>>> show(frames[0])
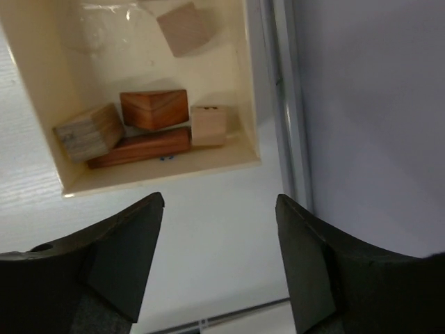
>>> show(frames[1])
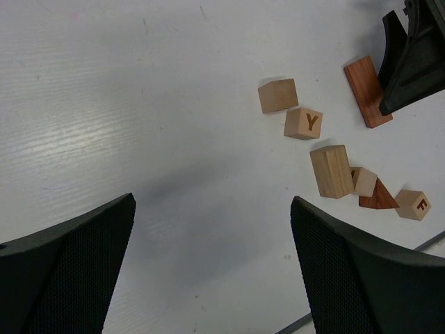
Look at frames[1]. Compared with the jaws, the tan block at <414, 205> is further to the right in the image.
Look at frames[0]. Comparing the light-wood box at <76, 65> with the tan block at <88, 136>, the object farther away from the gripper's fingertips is the light-wood box.
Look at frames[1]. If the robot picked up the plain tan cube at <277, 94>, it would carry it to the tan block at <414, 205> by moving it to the right in the frame.
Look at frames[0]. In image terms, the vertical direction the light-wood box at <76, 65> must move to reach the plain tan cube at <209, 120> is down.
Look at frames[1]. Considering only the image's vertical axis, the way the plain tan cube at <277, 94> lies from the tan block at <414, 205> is up.
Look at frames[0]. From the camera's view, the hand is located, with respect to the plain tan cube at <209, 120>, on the right.
